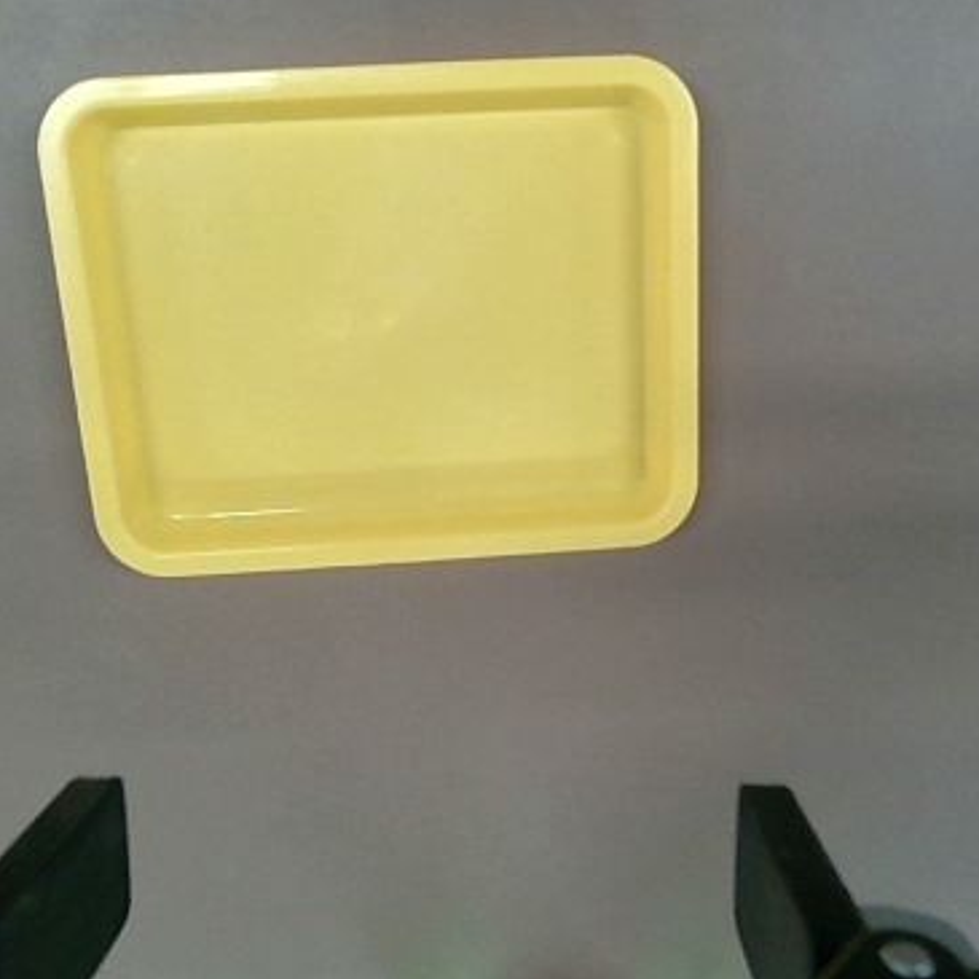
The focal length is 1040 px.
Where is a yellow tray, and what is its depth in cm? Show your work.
Location: (379, 304)
Endpoints: (67, 331), (696, 298)
Apparent size = sqrt((696 - 67)^2 + (331 - 298)^2) = 630 px
True size: about 33.3 cm
Distance = focal length * true size / apparent size = 1040 * 33.3 / 630 = 55.0 cm
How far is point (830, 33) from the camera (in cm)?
54.6
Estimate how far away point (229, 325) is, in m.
0.565
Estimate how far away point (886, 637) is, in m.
0.638
